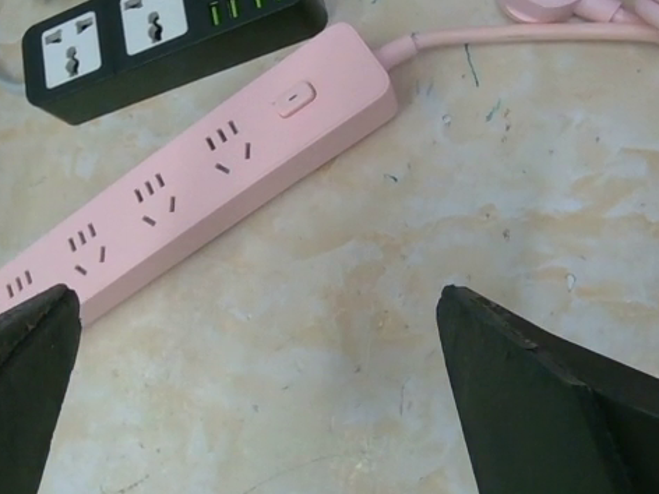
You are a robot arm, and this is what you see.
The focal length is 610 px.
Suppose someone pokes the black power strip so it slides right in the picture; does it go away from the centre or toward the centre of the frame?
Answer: toward the centre
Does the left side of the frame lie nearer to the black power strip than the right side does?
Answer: yes
